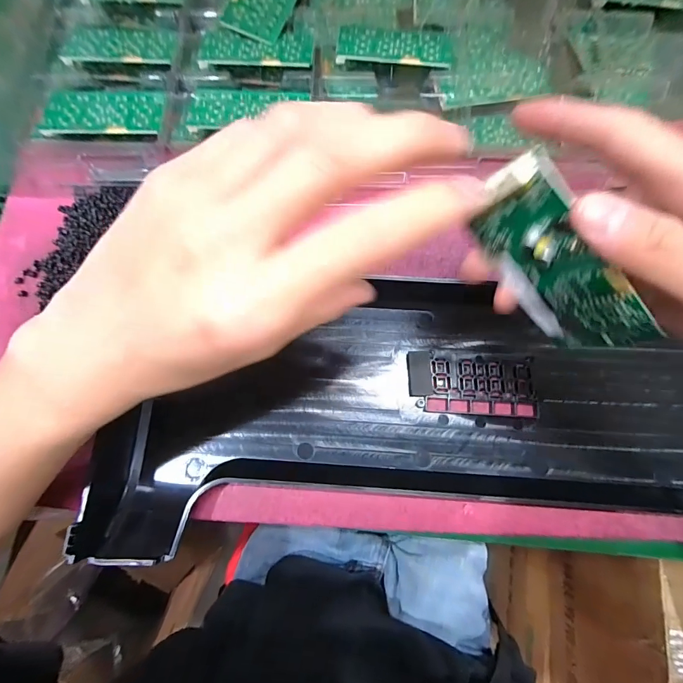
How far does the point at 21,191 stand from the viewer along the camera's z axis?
31.1 centimetres

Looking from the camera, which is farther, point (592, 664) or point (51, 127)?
point (592, 664)

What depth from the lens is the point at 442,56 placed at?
307 mm

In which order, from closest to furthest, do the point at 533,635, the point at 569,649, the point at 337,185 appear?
the point at 337,185 → the point at 569,649 → the point at 533,635

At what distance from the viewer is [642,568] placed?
496mm

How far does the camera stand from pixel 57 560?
0.805 meters

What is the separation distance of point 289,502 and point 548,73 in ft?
1.341

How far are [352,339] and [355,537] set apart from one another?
0.772 ft

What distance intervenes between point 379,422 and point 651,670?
0.527 m

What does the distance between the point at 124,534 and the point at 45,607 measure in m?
0.850

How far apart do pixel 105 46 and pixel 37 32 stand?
8.7 centimetres

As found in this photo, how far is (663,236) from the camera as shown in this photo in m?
0.123

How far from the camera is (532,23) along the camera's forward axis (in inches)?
13.54

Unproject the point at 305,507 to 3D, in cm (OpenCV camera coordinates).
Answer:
(-2.5, 11.3, 25.5)

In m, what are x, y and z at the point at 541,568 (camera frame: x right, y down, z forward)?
(0.392, 0.446, 0.736)

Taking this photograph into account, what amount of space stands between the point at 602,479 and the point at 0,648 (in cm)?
38.8

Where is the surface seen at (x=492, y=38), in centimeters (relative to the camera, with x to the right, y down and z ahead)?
(13.4, -26.8, 33.3)

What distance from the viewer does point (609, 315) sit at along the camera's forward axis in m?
0.161

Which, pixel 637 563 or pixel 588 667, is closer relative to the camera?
pixel 637 563

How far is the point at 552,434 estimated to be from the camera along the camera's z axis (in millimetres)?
261

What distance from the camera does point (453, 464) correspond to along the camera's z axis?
0.850 feet

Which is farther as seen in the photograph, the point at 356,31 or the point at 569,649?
the point at 569,649

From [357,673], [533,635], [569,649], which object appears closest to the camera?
[357,673]
